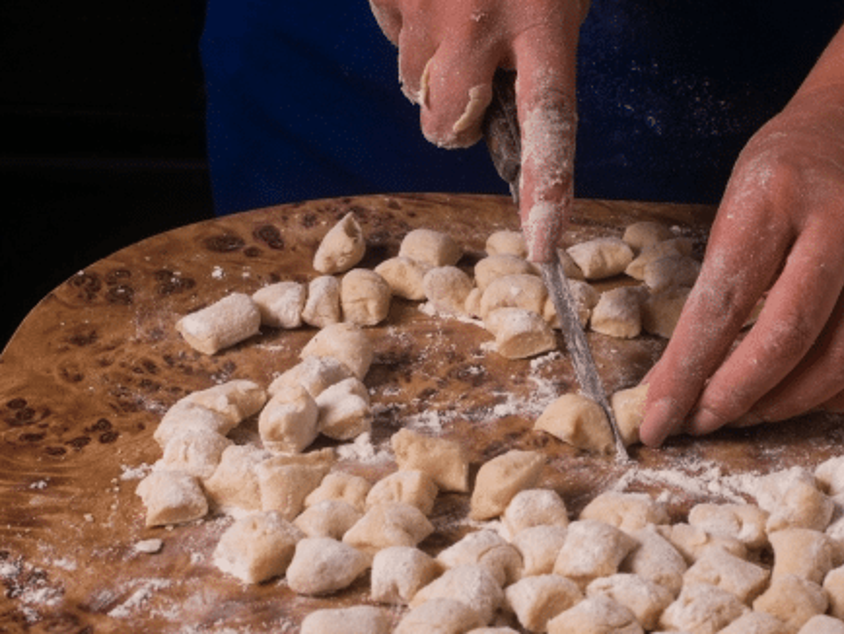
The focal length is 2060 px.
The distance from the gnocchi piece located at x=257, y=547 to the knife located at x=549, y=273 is 146 millimeters.
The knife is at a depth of 681 millimeters.
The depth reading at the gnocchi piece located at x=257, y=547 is 592 millimeters.
